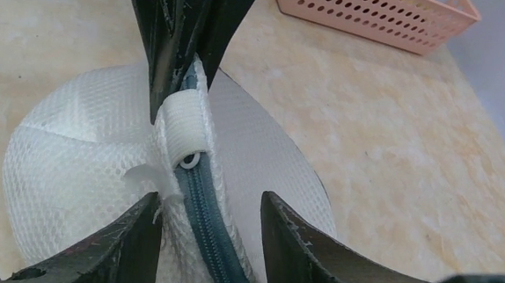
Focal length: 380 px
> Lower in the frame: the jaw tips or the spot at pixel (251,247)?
The spot at pixel (251,247).
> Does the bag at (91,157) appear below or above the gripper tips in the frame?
Above.
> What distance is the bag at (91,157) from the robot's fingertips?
2.5in.
